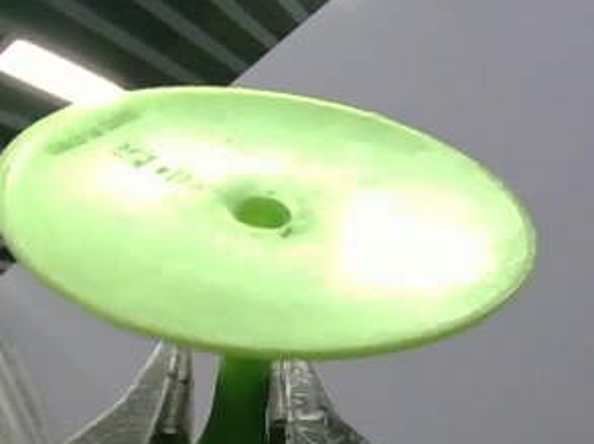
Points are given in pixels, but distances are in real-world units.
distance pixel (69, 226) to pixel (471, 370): 54.8 cm.
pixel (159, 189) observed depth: 12.0 cm.
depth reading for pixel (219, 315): 9.5 cm.
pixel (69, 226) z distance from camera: 10.7 cm.
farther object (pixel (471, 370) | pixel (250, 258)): Pixel (471, 370).
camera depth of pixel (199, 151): 12.9 cm.
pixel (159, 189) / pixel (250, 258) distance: 2.1 cm.
